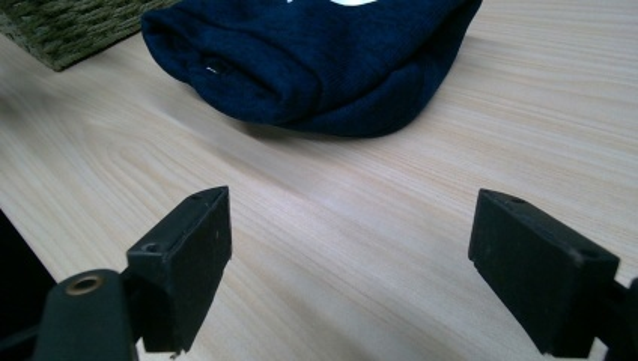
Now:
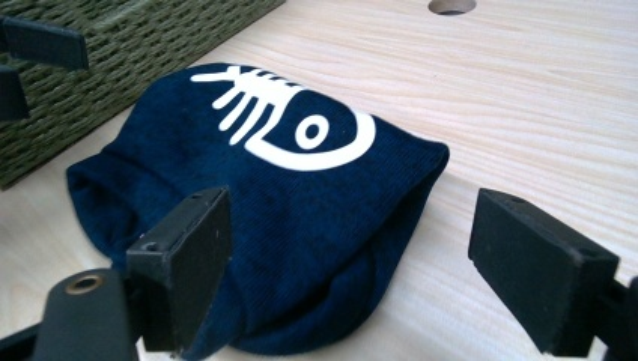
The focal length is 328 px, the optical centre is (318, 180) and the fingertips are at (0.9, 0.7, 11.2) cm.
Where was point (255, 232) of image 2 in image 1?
[323, 37]
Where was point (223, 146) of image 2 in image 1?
[280, 6]
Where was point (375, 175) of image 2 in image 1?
out of view
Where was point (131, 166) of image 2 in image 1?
[197, 20]
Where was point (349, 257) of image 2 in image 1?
[406, 57]
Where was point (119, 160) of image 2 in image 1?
[187, 14]
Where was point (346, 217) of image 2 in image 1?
[401, 25]
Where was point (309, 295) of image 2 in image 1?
[371, 83]
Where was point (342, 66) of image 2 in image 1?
out of view
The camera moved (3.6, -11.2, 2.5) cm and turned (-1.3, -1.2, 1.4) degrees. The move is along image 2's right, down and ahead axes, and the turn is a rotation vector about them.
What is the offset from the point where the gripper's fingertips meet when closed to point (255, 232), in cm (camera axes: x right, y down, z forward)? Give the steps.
Same point in image 1: (323, 37)
Lens distortion: small
Corrected for the turn = (323, 37) rotated by (1.3, 1.2, -1.4) degrees = (326, 28)
Parallax in y = 28 - 232 = -204 px
Pixels from centre = 28 - 180 = -152 px
Depth = (focal length * move down - pixels from centre * move ahead) / parallax = (328 * (-11.2) - (-152) * 2.5) / (-204) = (-3673.6 - (-380)) / (-204) = -3293.6 / (-204) = 16.1 cm
Right of the camera = (x - centre x) * depth / focal length = (255 - 318) * 16.1 / 328 = -3.1 cm
Down from the camera = (y - centre y) * depth / focal length = (232 - 180) * 16.1 / 328 = 2.6 cm
From the fingertips = (right, down, depth) - fingertips = (-3.1, 2.6, 16.1) - (0.9, 0.7, 11.2) = (-4.0, 1.9, 4.9) cm
Between the fingers? no
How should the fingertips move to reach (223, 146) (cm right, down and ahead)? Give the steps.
Same point in image 1: (280, 6)
Lens distortion: small
Corrected for the turn = (280, 6) rotated by (1.3, 1.2, -1.4) degrees = (282, -2)
Parallax in y = -2 - 146 = -148 px
Pixels from centre = -2 - 180 = -182 px
Depth = (focal length * move down - pixels from centre * move ahead) / parallax = (328 * (-11.2) - (-182) * 2.5) / (-148) = (-3673.6 - (-455)) / (-148) = -3218.6 / (-148) = 21.7 cm
Right of the camera = (x - centre x) * depth / focal length = (223 - 318) * 21.7 / 328 = -6.3 cm
Down from the camera = (y - centre y) * depth / focal length = (146 - 180) * 21.7 / 328 = -2.2 cm
From the fingertips = (right, down, depth) - fingertips = (-6.3, -2.2, 21.7) - (0.9, 0.7, 11.2) = (-7.2, -2.9, 10.5) cm
Between the fingers? no
